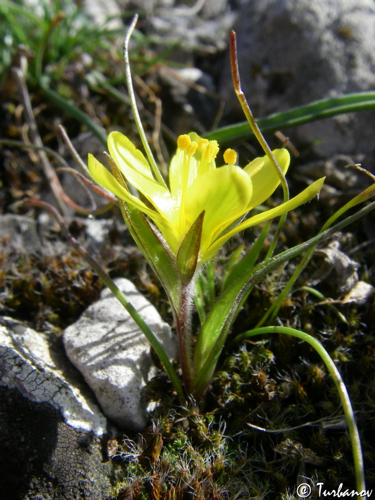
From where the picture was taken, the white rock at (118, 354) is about 7.5cm away.
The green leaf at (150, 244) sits 6.6cm from the camera.
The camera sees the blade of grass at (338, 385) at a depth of 5.9cm.
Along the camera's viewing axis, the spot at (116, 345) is 7.6cm out.
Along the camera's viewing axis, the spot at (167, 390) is 7.5cm out.
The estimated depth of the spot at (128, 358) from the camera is 7.5cm.
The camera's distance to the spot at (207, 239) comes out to 6.4cm.
